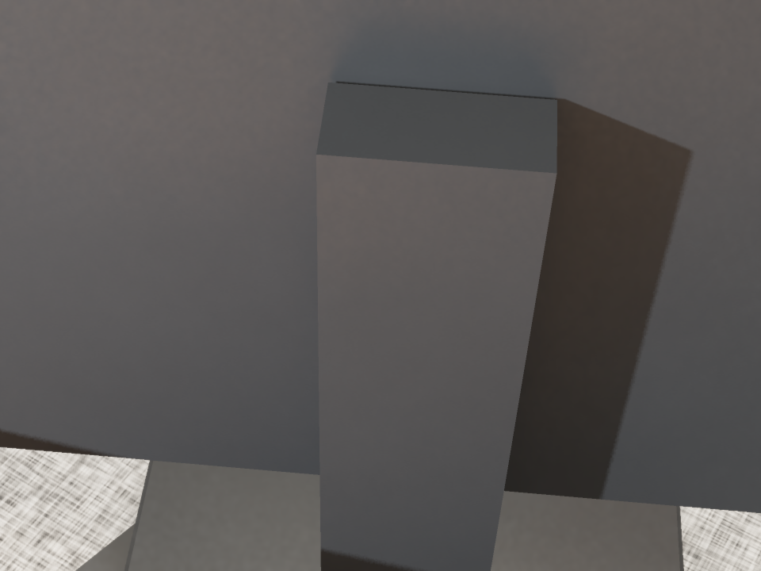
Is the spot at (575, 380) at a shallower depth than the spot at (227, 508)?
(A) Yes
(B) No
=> (A)
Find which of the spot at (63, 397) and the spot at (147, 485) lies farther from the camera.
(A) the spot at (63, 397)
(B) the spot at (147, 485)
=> (B)
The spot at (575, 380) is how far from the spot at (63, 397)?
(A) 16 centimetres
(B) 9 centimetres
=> (A)
